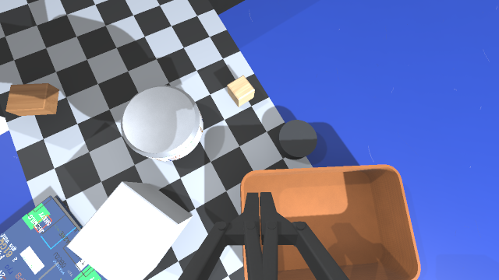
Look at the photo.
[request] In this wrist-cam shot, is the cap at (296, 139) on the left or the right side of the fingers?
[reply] right
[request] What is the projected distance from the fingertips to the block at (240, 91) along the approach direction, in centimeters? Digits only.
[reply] 15.1
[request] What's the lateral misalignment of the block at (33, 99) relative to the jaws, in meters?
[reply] 0.256 left
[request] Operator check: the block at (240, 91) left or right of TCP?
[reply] left
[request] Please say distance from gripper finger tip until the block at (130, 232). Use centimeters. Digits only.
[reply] 11.8
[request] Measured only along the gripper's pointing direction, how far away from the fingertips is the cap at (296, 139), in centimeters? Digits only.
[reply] 11.3
